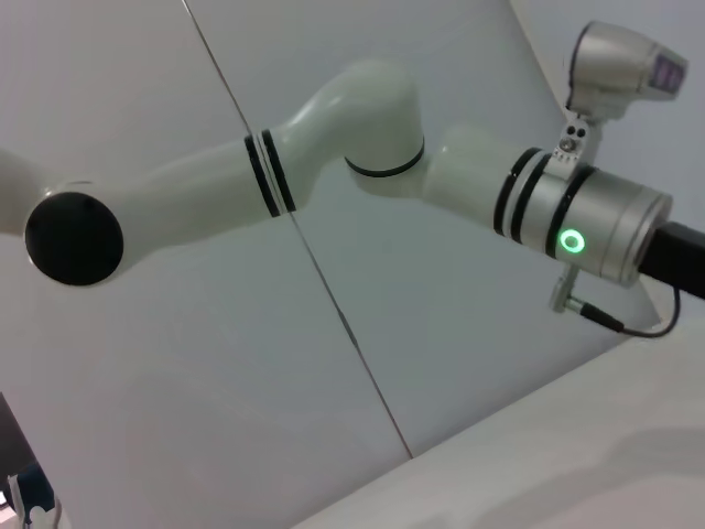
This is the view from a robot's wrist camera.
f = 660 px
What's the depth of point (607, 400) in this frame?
746 millimeters
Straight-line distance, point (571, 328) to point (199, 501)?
533 millimeters
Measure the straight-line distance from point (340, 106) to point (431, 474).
476 millimeters
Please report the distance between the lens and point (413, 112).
467 millimeters
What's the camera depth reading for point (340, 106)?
455 millimeters
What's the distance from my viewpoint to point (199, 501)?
828 millimeters
